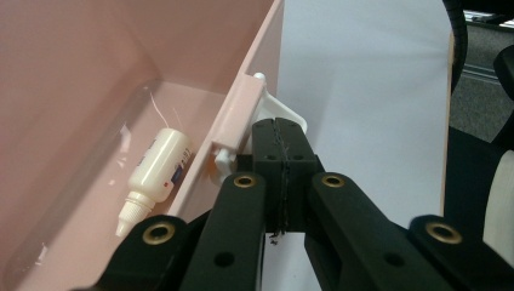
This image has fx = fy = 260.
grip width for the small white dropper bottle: 3 cm
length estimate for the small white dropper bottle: 9 cm
